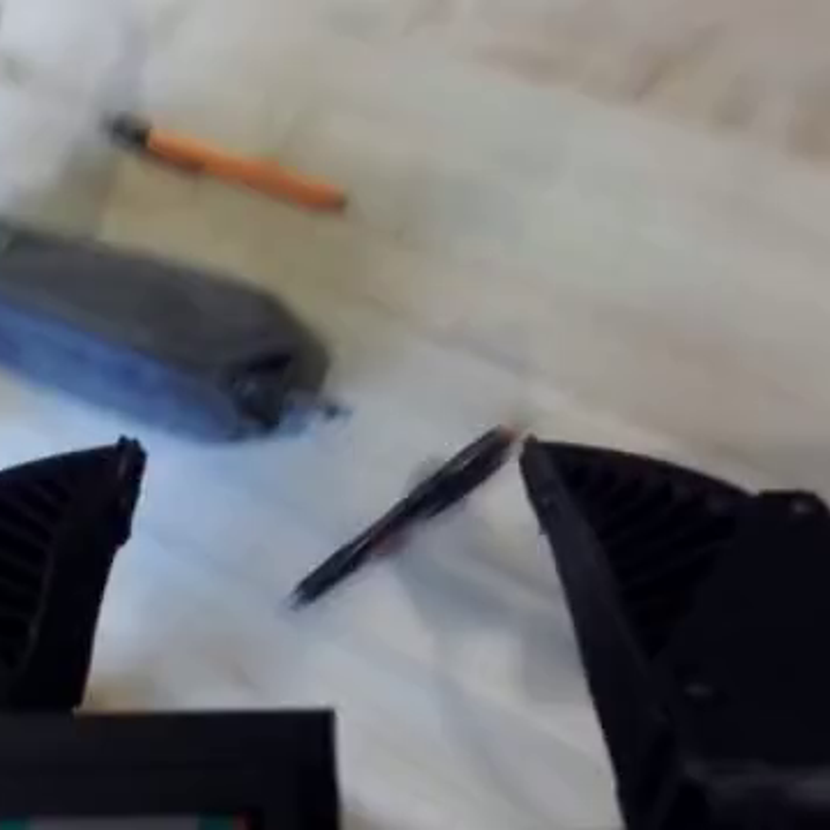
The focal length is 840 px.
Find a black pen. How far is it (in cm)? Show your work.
Position in the image: (466, 471)
Edge pixels: (294, 605), (514, 434)
Span in pixels = sqrt((514 - 294)^2 + (605 - 434)^2) = 279 px
True span: about 13.5 cm
Depth = focal length * true span / span in pixels = 840 * 13.5 / 279 = 40.6 cm
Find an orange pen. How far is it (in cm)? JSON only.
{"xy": [160, 141], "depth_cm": 45.6}
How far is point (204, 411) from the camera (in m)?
0.370
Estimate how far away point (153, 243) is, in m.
0.460
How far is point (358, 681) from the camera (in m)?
0.409
